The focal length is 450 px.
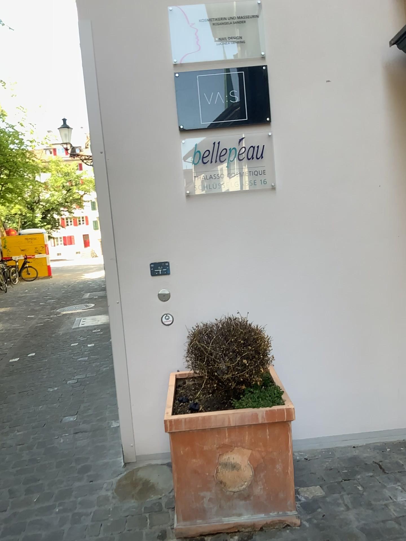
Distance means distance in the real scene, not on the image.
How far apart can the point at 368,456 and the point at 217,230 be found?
4.87 ft

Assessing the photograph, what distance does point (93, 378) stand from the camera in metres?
4.18

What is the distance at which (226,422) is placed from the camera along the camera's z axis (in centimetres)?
193

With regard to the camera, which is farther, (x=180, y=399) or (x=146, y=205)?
(x=146, y=205)

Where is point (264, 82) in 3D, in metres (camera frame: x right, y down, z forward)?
(0.33, -1.02, 2.46)

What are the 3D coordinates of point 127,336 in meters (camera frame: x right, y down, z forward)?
(-0.43, 0.38, 2.54)

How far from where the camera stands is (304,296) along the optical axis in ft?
8.40

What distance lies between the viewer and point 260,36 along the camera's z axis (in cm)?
244

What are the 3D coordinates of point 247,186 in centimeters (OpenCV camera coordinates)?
(24, -46, 251)

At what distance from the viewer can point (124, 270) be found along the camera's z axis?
2.54m

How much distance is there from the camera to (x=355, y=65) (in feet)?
8.11

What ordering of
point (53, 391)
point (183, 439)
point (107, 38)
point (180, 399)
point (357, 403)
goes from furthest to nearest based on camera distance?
point (53, 391) → point (357, 403) → point (107, 38) → point (180, 399) → point (183, 439)

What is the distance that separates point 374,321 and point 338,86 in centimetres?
132

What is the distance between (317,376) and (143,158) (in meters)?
1.57

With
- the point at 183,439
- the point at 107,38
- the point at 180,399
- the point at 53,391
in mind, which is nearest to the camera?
the point at 183,439

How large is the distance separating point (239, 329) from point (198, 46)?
60.7 inches

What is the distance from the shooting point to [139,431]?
8.45ft

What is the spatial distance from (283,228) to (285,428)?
109cm

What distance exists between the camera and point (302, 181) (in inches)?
99.0

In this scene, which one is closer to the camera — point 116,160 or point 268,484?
point 268,484

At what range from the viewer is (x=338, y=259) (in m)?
2.55

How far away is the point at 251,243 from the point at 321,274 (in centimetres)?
44

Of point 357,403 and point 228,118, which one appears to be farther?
point 357,403
